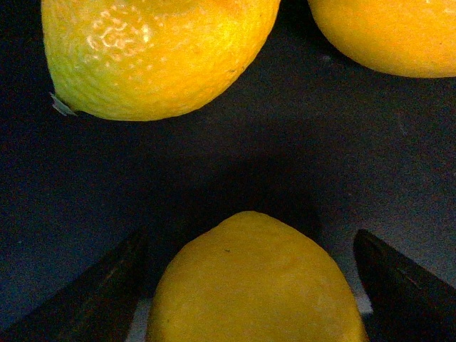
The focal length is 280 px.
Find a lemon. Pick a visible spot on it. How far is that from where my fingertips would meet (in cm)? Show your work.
Where the fingertips would meet: pixel (250, 238), depth ≈ 10.0 cm
Lemon: pixel (252, 281), depth ≈ 6.7 cm
Forward = object depth − fingertip depth = 6.7 − 10.0 = -3.3 cm
Right of the fingertips ≈ -0.2 cm
Down from the fingertips ≈ 0.3 cm
Total distance = √(forward² + right² + down²) = √((-3.3)² + (-0.2)² + 0.3²) = 3.3 cm
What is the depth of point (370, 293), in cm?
9.0
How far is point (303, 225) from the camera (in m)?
0.111
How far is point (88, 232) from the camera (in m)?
0.113
